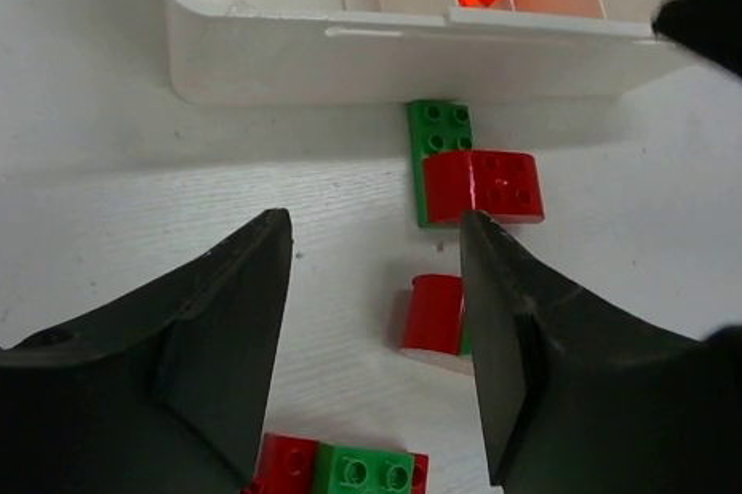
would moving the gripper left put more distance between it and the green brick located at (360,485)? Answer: No.
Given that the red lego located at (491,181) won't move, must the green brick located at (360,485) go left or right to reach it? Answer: right
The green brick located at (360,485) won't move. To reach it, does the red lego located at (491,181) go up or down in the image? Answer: down
